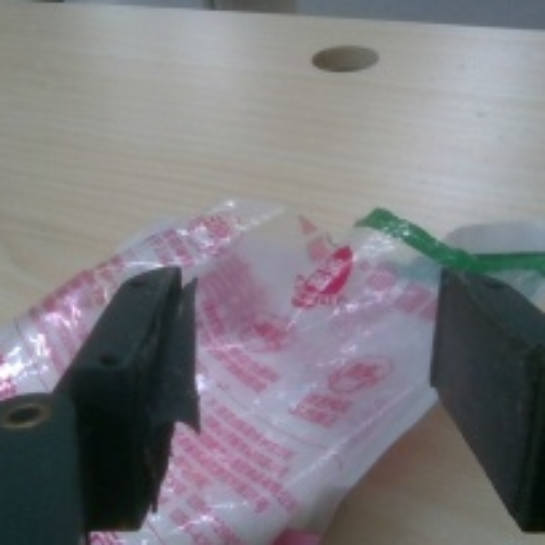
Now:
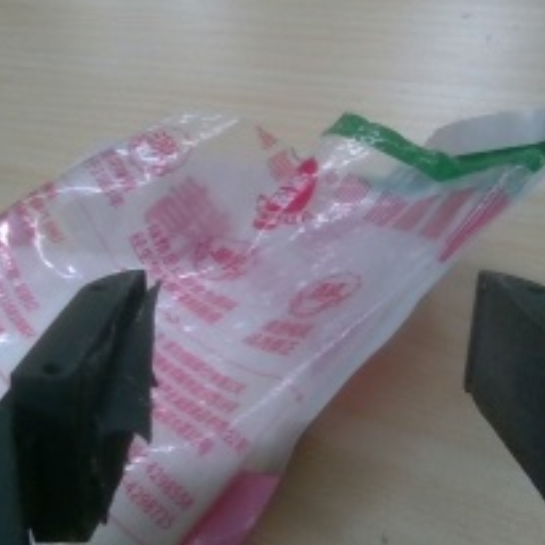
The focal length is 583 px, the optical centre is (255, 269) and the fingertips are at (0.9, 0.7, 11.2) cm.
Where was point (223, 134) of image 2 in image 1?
[270, 222]
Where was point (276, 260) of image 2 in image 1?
[314, 338]
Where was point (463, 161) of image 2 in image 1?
[481, 259]
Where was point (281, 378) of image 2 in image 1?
[327, 448]
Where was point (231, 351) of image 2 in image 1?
[277, 419]
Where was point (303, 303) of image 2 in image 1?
[340, 380]
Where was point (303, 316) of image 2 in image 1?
[341, 392]
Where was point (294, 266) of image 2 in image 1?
[331, 345]
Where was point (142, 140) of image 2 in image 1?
[200, 222]
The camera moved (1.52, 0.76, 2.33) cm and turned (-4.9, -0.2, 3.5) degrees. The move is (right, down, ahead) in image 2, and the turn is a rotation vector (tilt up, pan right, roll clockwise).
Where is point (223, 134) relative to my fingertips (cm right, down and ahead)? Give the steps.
Same point in image 1: (270, 222)
Lens distortion: small
Without the rotation = (270, 222) rotated by (4.9, 0.2, -3.5) degrees = (268, 170)
Parallax in x = 268 - 223 = 45 px
Pixels from centre = 268 - 255 = 13 px
Depth = (focal length * move right - pixels from centre * move ahead) / parallax = (583 * 1.52 - 13 * 2.33) / 45 = (886.16 - 30.29) / 45 = 855.87 / 45 = 19.0 cm
Right of the camera = (x - centre x) * depth / focal length = (223 - 255) * 19.0 / 583 = -1.0 cm
Down from the camera = (y - centre y) * depth / focal length = (134 - 269) * 19.0 / 583 = -4.4 cm
From the fingertips = (right, down, depth) - fingertips = (-1.0, -4.4, 19.0) - (0.9, 0.7, 11.2) = (-1.9, -5.1, 7.8) cm
Would the fingertips close on that exact spot? no
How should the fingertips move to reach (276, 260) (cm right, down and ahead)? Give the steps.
Same point in image 1: (314, 338)
Lens distortion: small
Without the rotation = (314, 338) rotated by (4.9, 0.2, -3.5) degrees = (318, 284)
Parallax in x = 318 - 276 = 42 px
Pixels from centre = 318 - 255 = 63 px
Depth = (focal length * move right - pixels from centre * move ahead) / parallax = (583 * 1.52 - 63 * 2.33) / 42 = (886.16 - 146.79) / 42 = 739.37 / 42 = 17.6 cm
Right of the camera = (x - centre x) * depth / focal length = (276 - 255) * 17.6 / 583 = 0.6 cm
Down from the camera = (y - centre y) * depth / focal length = (260 - 269) * 17.6 / 583 = -0.3 cm
From the fingertips = (right, down, depth) - fingertips = (0.6, -0.3, 17.6) - (0.9, 0.7, 11.2) = (-0.3, -1.0, 6.4) cm
Would the fingertips close on that exact spot? no
